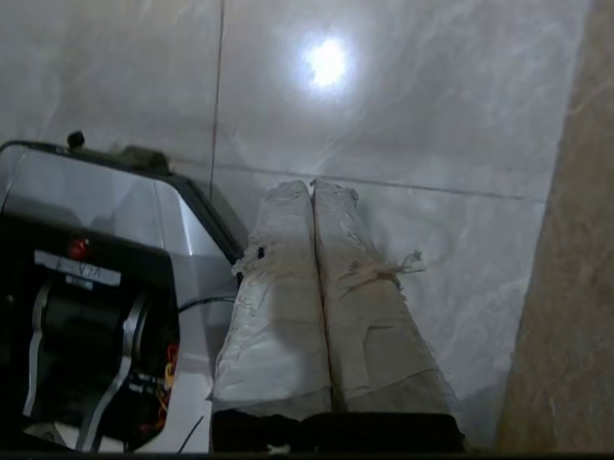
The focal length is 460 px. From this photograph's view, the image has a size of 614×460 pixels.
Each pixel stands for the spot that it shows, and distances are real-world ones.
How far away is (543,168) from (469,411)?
1.495 feet

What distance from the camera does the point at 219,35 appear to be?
2.462 feet

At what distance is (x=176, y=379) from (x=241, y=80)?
0.49m

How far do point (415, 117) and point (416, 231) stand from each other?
190 millimetres

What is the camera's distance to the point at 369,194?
794mm

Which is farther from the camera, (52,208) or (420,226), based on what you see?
(420,226)

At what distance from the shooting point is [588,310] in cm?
64.1

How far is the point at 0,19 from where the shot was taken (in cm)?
75.9

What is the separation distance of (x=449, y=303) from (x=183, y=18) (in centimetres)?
66.9

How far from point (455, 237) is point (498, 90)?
24.6 centimetres

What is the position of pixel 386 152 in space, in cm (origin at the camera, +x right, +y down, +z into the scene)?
(13.2, -13.0, 77.8)

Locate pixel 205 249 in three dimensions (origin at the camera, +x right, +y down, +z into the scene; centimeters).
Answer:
(-13.3, 2.5, 58.9)

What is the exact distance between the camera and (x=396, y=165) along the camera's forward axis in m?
0.78

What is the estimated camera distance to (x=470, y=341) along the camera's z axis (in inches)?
32.90

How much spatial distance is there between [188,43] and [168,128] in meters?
0.15

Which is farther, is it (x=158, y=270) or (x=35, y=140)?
(x=35, y=140)

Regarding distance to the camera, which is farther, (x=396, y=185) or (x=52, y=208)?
(x=396, y=185)

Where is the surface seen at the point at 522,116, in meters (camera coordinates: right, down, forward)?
(0.343, -0.182, 0.753)

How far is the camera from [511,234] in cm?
79.0

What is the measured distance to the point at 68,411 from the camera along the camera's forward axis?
0.66m

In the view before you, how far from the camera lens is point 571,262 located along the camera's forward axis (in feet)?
2.27
